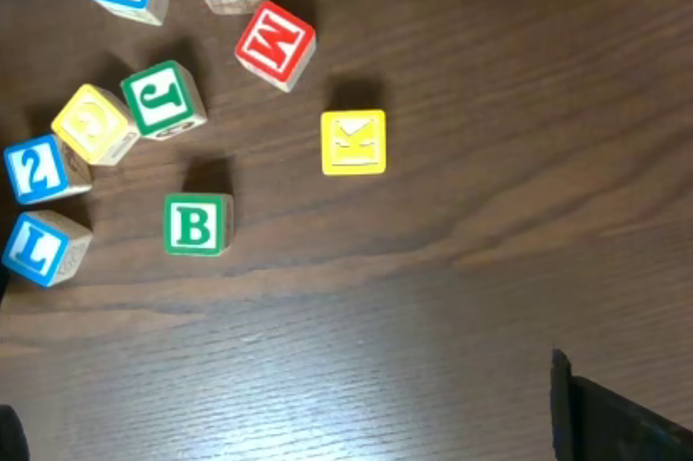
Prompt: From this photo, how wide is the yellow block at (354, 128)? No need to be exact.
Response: 3cm.

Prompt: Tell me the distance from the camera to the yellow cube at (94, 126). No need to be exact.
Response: 27cm.

